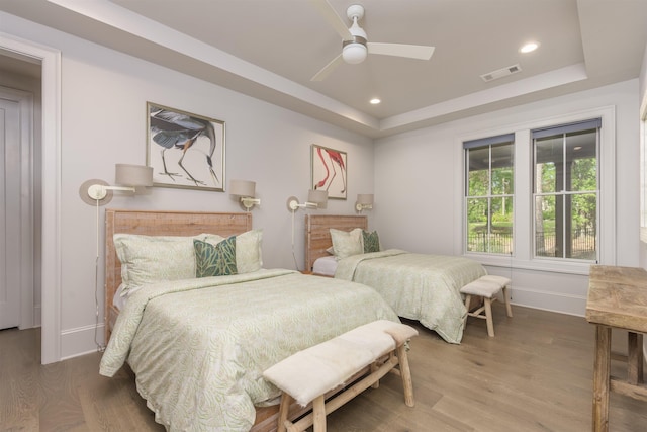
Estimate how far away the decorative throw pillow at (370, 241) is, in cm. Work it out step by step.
Endpoints: (371, 230), (371, 252)
Real span ~ 31.5 cm
Span in pixels = 252 - 230 = 22 px
Focal length ~ 300 px
Distance from the camera = focal length * real span / span in pixels = 300 * 31.5 / 22 = 429.5 cm
